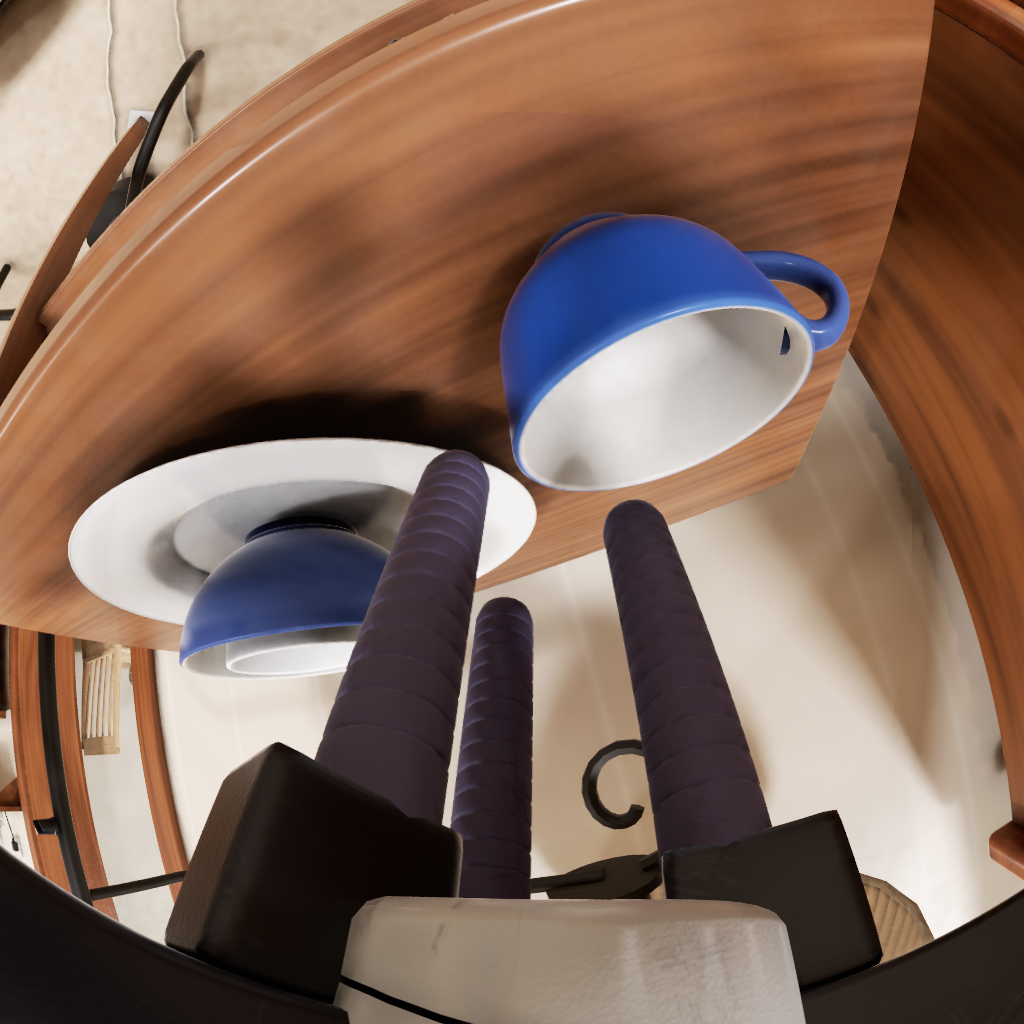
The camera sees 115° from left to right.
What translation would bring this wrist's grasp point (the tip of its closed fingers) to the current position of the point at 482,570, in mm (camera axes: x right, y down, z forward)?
(-26, 35, 217)

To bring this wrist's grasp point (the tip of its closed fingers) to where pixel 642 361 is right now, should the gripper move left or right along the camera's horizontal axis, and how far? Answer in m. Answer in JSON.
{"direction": "right", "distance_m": 0.041}

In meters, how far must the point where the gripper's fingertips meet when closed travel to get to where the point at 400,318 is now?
0.082

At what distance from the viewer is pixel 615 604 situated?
22.92 inches

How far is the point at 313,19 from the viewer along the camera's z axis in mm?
469

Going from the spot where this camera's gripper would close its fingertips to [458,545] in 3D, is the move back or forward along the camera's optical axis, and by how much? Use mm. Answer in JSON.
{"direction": "back", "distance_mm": 51}

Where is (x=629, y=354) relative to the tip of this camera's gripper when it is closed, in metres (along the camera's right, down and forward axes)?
(0.036, -0.063, 0.032)

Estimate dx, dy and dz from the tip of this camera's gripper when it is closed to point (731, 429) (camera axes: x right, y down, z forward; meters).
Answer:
(0.067, -0.034, 0.017)

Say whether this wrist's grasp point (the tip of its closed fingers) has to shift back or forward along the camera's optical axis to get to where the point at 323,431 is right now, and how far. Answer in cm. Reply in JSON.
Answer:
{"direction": "forward", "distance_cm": 6.0}

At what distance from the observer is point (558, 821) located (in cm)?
52.8

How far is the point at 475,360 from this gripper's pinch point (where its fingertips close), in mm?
80

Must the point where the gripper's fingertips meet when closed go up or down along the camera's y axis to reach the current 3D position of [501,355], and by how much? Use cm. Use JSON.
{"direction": "up", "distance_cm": 4.8}

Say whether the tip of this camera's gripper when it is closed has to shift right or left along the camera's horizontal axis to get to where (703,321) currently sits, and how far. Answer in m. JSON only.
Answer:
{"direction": "right", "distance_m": 0.059}

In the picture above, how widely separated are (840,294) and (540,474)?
105 mm

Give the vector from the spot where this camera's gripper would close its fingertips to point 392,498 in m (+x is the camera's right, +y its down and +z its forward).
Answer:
(-0.068, -0.013, 0.120)

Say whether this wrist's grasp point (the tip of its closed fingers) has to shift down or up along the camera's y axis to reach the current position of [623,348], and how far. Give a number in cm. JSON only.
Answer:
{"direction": "up", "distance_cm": 6.5}

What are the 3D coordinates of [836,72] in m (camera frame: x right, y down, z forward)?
(0.093, -0.126, 0.086)

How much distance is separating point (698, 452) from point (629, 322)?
3.31 inches

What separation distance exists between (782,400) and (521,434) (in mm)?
84

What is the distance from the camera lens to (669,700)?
74mm
